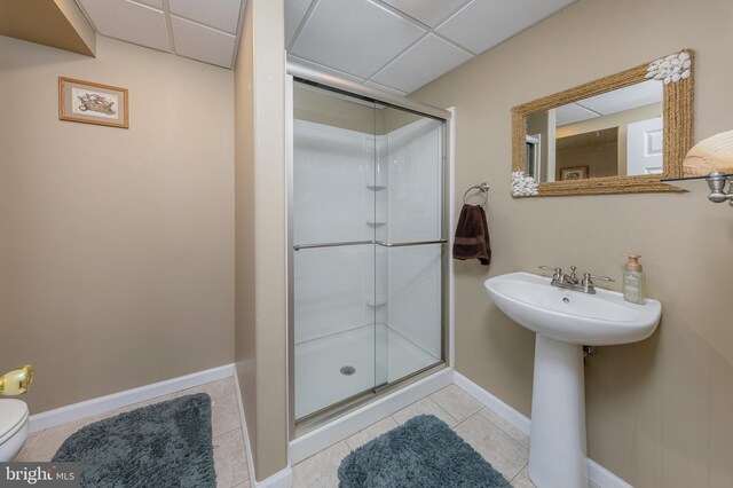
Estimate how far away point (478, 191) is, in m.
1.70
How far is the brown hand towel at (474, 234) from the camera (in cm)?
166.6
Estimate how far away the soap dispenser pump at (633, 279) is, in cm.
107.4
